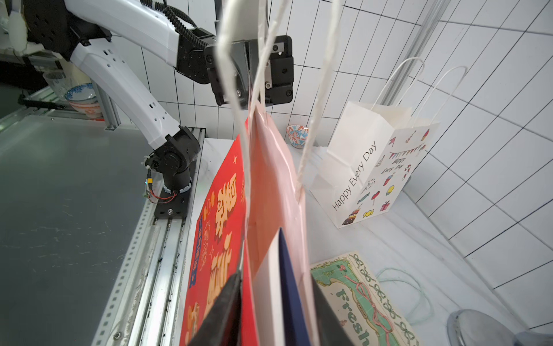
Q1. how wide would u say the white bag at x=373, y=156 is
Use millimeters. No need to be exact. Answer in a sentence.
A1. The estimated width of the white bag at x=373, y=156 is 229 mm.

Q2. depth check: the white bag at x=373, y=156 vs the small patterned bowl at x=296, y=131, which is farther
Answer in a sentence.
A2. Of the white bag at x=373, y=156 and the small patterned bowl at x=296, y=131, the one with the larger depth is the small patterned bowl.

